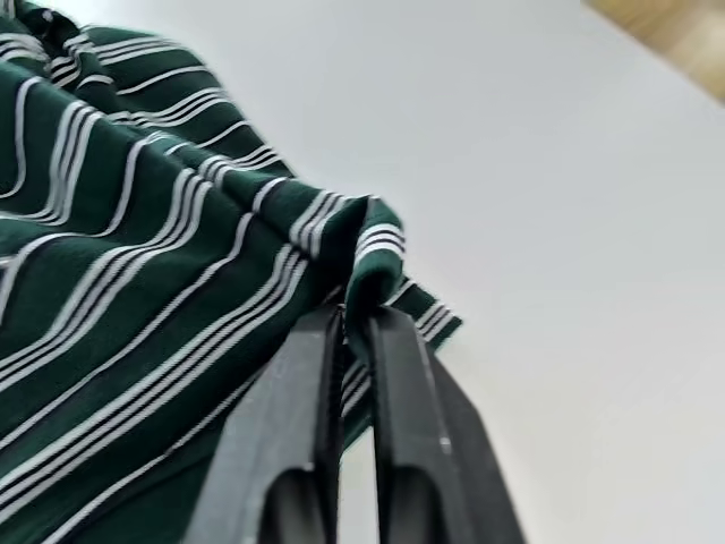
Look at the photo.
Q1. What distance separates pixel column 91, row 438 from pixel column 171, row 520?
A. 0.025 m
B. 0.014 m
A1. A. 0.025 m

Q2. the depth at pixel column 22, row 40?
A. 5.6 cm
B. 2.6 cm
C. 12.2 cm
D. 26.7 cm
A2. C. 12.2 cm

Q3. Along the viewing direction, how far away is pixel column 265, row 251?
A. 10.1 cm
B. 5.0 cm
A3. A. 10.1 cm

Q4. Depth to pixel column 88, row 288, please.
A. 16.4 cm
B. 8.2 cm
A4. B. 8.2 cm

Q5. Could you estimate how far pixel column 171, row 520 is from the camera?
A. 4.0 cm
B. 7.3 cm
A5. B. 7.3 cm

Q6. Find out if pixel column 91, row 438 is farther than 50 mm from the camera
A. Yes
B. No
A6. A. Yes

